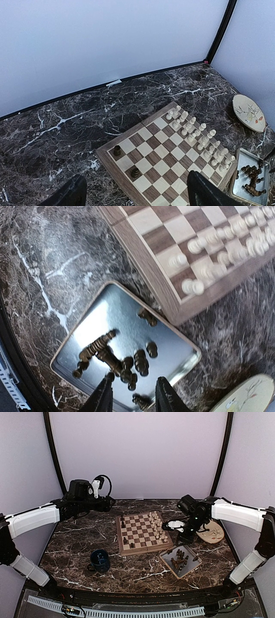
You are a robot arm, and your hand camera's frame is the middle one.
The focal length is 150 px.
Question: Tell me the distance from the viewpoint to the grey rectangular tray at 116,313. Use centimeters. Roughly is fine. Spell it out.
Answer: Nineteen centimetres

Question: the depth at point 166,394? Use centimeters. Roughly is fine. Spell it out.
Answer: Seven centimetres

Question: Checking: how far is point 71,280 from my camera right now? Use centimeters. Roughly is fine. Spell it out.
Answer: Nineteen centimetres

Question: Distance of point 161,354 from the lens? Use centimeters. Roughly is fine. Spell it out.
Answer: Twenty centimetres

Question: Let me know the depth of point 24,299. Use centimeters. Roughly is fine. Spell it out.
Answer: Nineteen centimetres

